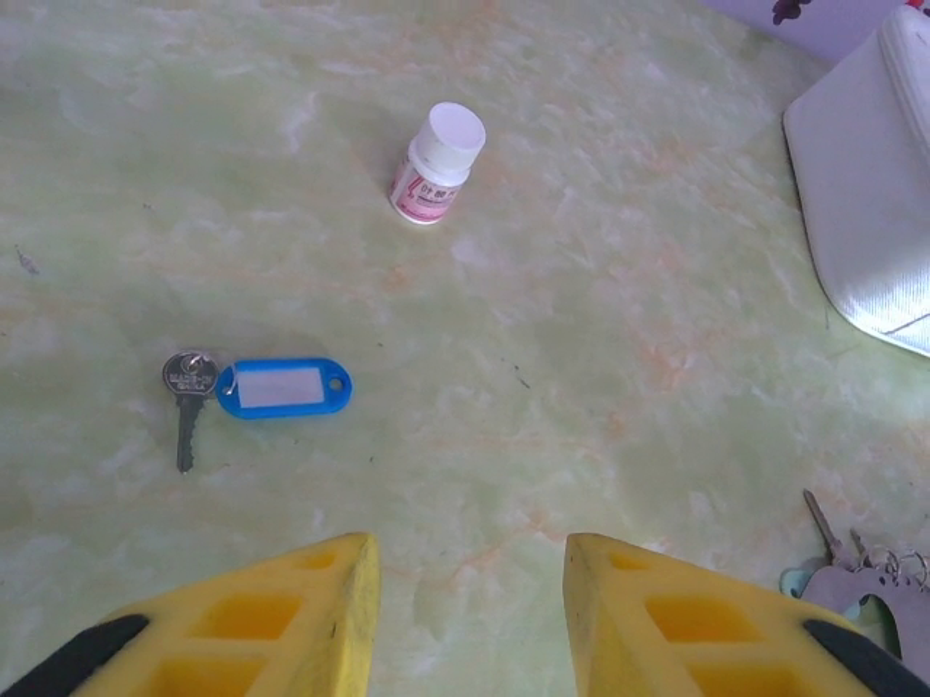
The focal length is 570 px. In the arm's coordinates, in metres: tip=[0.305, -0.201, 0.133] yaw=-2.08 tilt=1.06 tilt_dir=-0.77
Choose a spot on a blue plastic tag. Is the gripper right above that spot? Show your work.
Blue plastic tag: pixel (284, 389)
Spot straight below the gripper: (322, 587)
Offset right in the picture ~ -0.024 m
Offset up in the picture ~ 0.066 m
Picture right, in the arm's axes = (cos(yaw), sin(yaw)) = (cos(-2.08), sin(-2.08)) = (-0.487, -0.873)
Picture up, in the arm's axes = (-sin(yaw), cos(yaw)) = (0.873, -0.487)
Move = offset right * picture right + offset up * picture up = -0.024 * (-0.487, -0.873) + 0.066 * (0.873, -0.487) = (0.069, -0.011) m
New position = tip + move = (0.305, -0.201) + (0.069, -0.011) = (0.374, -0.212) m
Distance to move = sqrt(0.069**2 + (-0.011)**2) = 0.070 m
Lined up (within 0.02 m)? 0.070 >= 0.02, so no
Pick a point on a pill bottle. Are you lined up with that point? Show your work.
Pill bottle: pixel (433, 147)
Spot straight below the gripper: (322, 587)
Offset right in the picture ~ 0.013 m
Offset up in the picture ~ 0.162 m
Picture right, in the arm's axes = (cos(yaw), sin(yaw)) = (cos(-2.08), sin(-2.08)) = (-0.487, -0.873)
Picture up, in the arm's axes = (-sin(yaw), cos(yaw)) = (0.873, -0.487)
Move = offset right * picture right + offset up * picture up = 0.013 * (-0.487, -0.873) + 0.162 * (0.873, -0.487) = (0.135, -0.090) m
New position = tip + move = (0.305, -0.201) + (0.135, -0.090) = (0.440, -0.291) m
Distance to move = sqrt(0.135**2 + (-0.090)**2) = 0.162 m
Lined up (within 0.02 m)? 0.162 >= 0.02, so no
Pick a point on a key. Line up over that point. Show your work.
Key: pixel (185, 397)
Spot straight below the gripper: (322, 587)
Offset right in the picture ~ -0.056 m
Offset up in the picture ~ 0.057 m
Picture right, in the arm's axes = (cos(yaw), sin(yaw)) = (cos(-2.08), sin(-2.08)) = (-0.487, -0.873)
Picture up, in the arm's axes = (-sin(yaw), cos(yaw)) = (0.873, -0.487)
Move = offset right * picture right + offset up * picture up = -0.056 * (-0.487, -0.873) + 0.057 * (0.873, -0.487) = (0.077, 0.021) m
New position = tip + move = (0.305, -0.201) + (0.077, 0.021) = (0.382, -0.180) m
Distance to move = sqrt(0.077**2 + 0.021**2) = 0.080 m
Lined up to begin with (within 0.02 m)? 0.080 >= 0.02, so no
